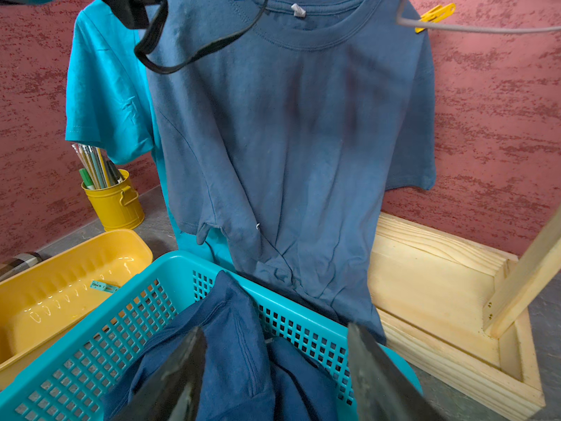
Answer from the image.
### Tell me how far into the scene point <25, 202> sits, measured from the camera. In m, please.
The camera is 0.530 meters from point <25, 202>.

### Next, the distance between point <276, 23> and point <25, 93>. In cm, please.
Somewhere around 57.5 centimeters.

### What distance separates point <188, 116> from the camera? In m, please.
It's 0.271 meters away.

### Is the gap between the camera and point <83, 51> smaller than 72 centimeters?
Yes

